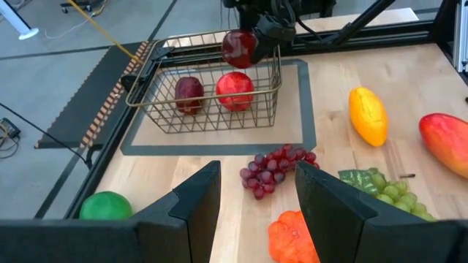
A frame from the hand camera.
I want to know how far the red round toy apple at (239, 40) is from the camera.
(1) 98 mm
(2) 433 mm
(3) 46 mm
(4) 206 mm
2
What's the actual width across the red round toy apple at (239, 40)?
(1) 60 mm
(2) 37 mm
1
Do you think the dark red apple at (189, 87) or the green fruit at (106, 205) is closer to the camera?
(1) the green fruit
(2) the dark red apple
1
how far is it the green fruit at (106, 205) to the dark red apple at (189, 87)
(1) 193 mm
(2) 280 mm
2
